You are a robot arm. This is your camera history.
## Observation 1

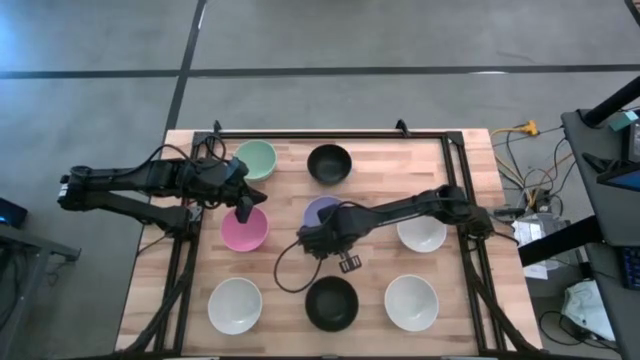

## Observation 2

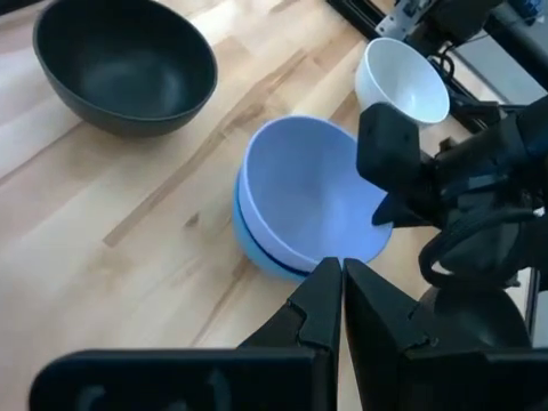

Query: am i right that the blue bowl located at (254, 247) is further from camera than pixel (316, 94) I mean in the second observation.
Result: no
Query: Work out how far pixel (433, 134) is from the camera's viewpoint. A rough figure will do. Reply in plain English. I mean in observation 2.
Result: The camera sees pixel (433, 134) at a depth of 60 centimeters.
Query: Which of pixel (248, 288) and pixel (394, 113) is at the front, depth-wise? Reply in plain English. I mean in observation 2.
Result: Of pixel (248, 288) and pixel (394, 113), the lower depth value goes to pixel (394, 113).
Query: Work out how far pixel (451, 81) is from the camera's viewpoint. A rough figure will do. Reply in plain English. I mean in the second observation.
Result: Looking through the camera, pixel (451, 81) is about 67 centimeters away.
